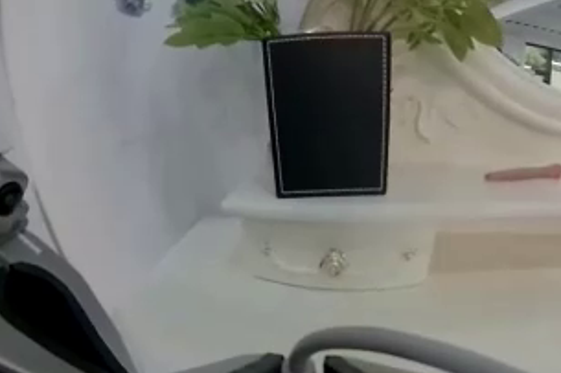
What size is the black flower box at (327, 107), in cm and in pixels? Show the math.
Real size ≈ 11.9 cm
Endpoints: (327, 33), (327, 195)
Size in the image = 195 − 33 = 162 px
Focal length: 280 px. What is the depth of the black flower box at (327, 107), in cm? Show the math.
Depth = focal length × real size ÷ size in the image = 280 × 11.9 ÷ 162 = 20.6 cm
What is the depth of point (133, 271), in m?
0.53
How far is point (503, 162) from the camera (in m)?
0.29
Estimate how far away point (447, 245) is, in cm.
25.9
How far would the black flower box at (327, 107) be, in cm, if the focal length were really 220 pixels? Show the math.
Depth = focal length × real size ÷ size in the image = 220 × 11.9 ÷ 162 = 16.2 cm
